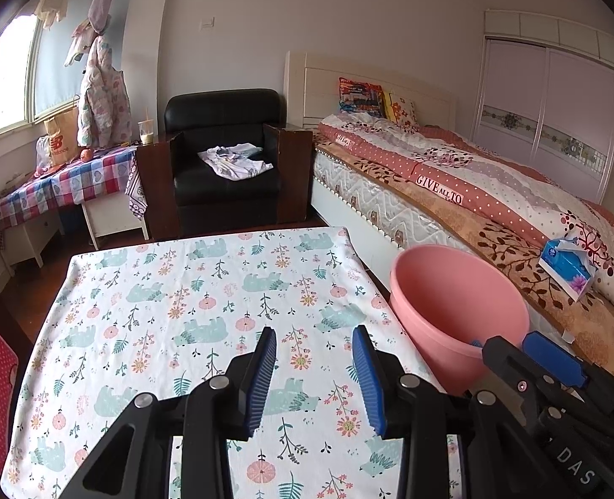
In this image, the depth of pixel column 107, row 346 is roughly 229 mm.
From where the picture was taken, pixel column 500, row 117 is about 2054 mm away.
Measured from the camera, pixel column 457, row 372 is 248 mm away.
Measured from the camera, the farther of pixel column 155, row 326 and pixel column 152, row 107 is pixel column 152, row 107.
